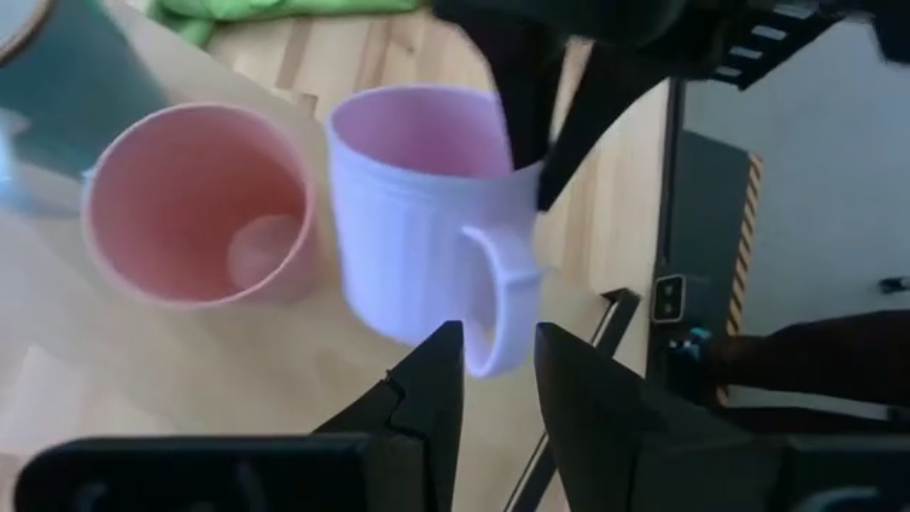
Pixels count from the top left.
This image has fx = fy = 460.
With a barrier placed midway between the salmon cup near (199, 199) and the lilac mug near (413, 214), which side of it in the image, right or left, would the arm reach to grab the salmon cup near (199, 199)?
left
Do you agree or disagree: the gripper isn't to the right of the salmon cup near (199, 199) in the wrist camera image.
disagree
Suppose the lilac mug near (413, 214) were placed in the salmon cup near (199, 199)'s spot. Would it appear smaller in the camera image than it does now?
yes
